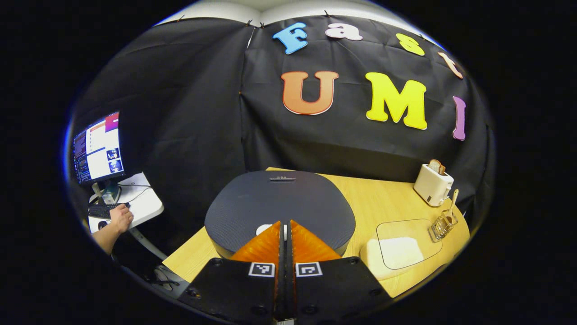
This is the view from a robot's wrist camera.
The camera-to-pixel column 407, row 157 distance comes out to 0.54 m.
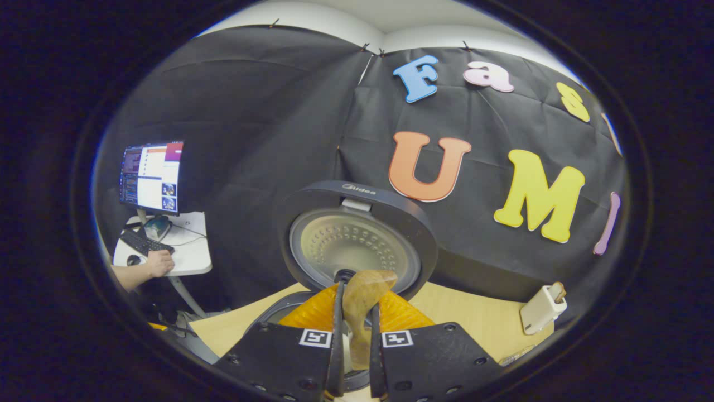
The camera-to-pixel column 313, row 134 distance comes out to 0.80 m.
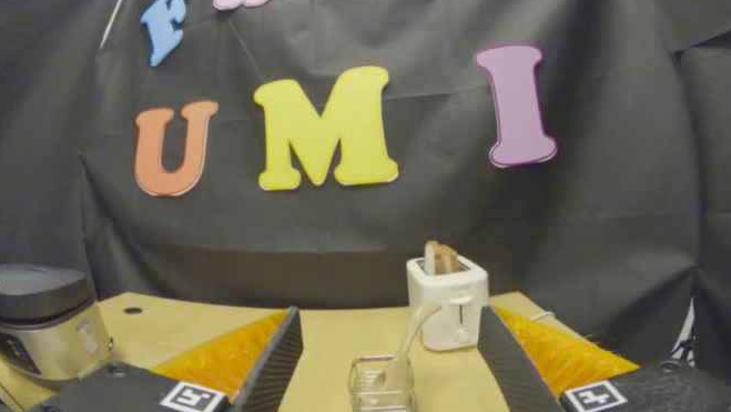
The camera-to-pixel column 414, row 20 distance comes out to 0.82 m.
